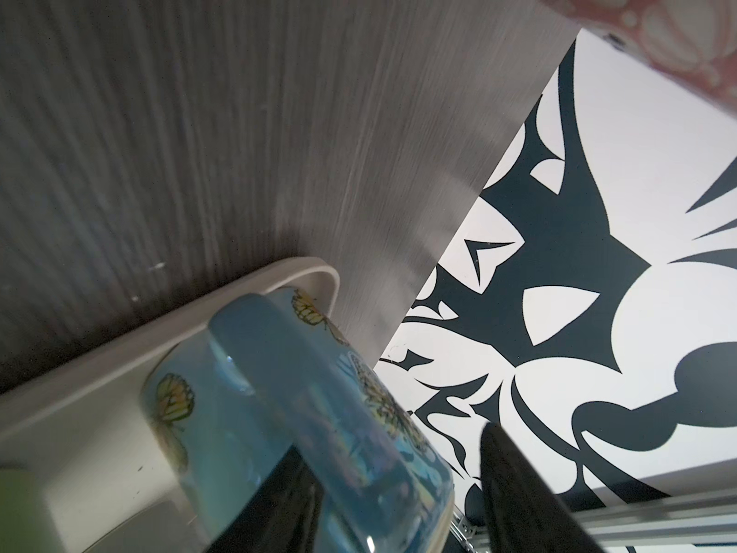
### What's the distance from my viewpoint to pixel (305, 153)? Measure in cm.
10.9cm

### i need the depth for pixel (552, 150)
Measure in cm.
29.0cm

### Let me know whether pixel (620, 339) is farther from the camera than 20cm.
yes

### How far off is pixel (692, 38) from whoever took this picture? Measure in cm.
6.4cm

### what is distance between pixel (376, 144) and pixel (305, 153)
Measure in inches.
1.5in

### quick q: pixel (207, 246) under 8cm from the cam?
no

